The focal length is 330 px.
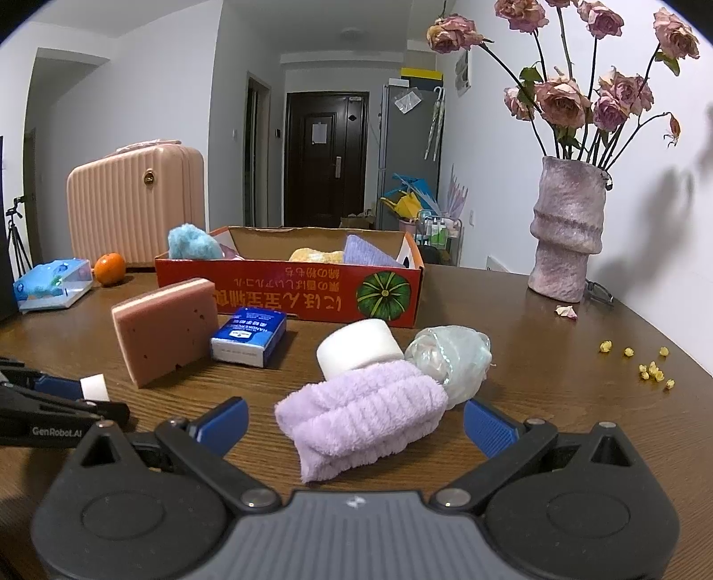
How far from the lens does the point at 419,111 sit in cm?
250.3

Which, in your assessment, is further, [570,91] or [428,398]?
[570,91]

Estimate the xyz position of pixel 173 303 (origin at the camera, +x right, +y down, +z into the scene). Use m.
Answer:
(-0.157, -0.016, 0.252)

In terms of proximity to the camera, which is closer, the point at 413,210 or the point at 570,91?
the point at 570,91

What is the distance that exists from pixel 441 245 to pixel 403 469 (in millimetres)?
1838

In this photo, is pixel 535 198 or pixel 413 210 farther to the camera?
pixel 413 210

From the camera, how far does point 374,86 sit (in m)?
3.767

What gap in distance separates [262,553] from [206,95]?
10.109 ft

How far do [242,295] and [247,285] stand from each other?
15mm

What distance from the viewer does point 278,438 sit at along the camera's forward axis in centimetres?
21.2

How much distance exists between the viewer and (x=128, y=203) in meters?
0.472

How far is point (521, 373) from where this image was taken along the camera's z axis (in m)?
0.293

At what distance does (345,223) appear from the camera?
417.3 cm

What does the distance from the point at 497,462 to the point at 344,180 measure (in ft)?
15.913

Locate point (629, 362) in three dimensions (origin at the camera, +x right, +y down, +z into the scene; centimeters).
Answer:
(34.5, 5.0, 31.3)

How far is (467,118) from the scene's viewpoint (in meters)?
1.762

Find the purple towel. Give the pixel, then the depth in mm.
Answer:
(361,412), 181 mm

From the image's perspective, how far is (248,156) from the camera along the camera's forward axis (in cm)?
333.1
